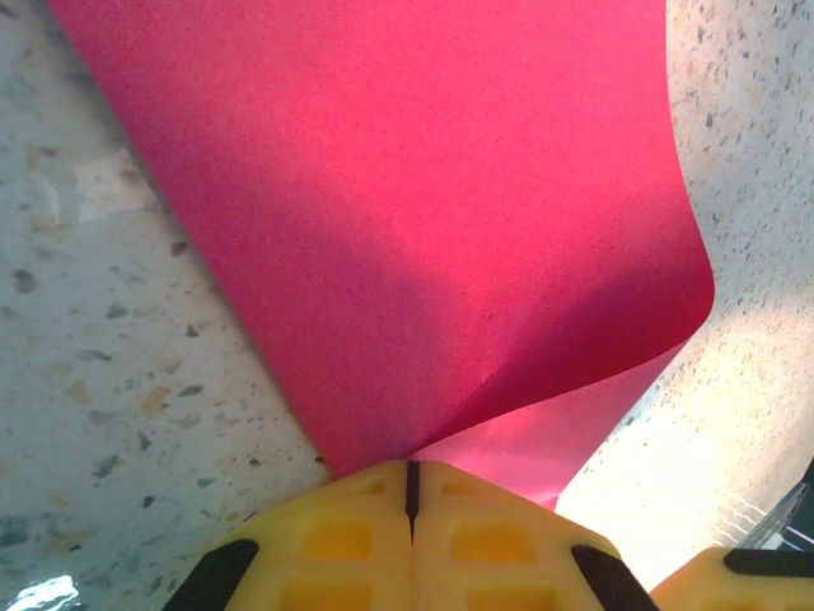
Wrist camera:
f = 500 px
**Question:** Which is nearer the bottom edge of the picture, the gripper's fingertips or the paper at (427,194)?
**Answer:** The gripper's fingertips are closer to the bottom edge than the paper at (427,194).

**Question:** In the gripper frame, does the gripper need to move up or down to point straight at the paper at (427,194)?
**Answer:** Move up.

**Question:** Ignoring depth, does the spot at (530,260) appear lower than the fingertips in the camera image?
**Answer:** No.

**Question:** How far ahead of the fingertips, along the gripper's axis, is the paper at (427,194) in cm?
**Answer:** 0.6 centimeters from the fingertips.

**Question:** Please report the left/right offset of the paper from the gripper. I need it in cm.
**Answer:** My estimate is 0.2 centimeters to the right.

